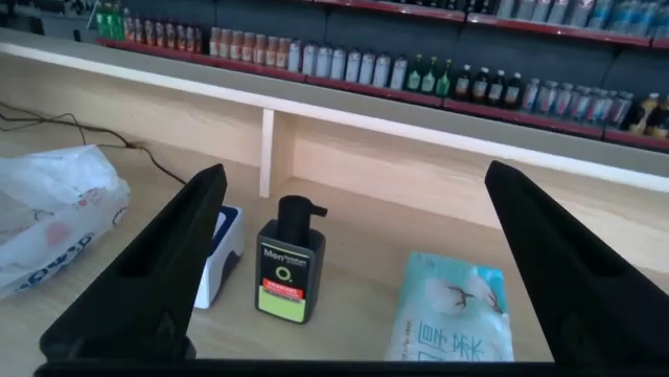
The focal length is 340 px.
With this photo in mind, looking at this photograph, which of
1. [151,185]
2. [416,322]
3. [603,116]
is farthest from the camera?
[603,116]

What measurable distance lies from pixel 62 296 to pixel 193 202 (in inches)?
14.66

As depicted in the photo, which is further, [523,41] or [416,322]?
[523,41]

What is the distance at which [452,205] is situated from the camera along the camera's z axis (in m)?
0.581

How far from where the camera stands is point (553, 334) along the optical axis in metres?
0.085

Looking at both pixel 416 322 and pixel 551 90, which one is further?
pixel 551 90

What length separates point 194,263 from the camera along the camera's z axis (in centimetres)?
9.3

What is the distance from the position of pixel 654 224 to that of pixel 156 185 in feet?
2.469

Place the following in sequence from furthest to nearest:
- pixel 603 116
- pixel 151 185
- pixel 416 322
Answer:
pixel 603 116 > pixel 151 185 > pixel 416 322

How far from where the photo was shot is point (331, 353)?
1.103 ft

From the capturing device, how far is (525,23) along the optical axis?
1.543 meters

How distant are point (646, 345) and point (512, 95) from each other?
183.8cm

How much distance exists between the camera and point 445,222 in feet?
1.864

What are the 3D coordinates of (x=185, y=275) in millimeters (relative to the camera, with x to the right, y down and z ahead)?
(-37, 23, 86)

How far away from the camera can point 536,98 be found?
1.601 metres

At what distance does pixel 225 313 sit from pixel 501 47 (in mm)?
1782

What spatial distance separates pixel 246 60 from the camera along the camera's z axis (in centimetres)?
201.4

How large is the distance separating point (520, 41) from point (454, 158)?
4.656 feet

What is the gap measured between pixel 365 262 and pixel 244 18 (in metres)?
2.080

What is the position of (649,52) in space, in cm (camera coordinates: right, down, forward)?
(136.1, -57.6, 145.0)

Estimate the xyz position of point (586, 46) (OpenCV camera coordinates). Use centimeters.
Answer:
(114.5, -63.3, 151.8)

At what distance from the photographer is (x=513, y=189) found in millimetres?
104

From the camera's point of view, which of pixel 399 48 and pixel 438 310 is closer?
pixel 438 310
